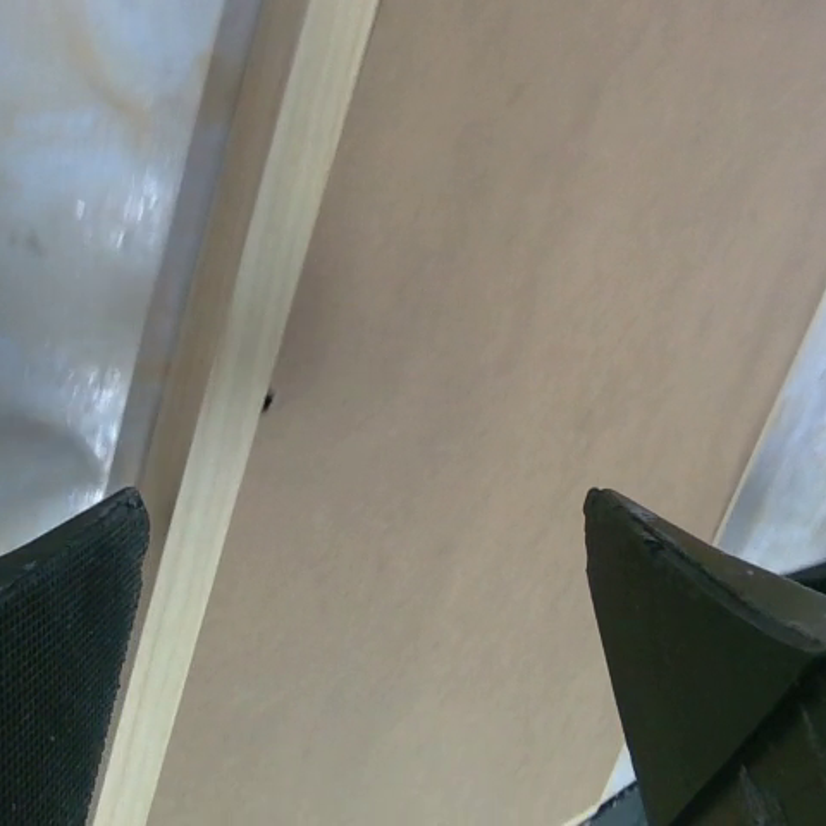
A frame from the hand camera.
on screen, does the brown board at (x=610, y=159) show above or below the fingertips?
above
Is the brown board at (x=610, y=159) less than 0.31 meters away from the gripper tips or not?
yep
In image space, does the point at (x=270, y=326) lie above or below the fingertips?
above
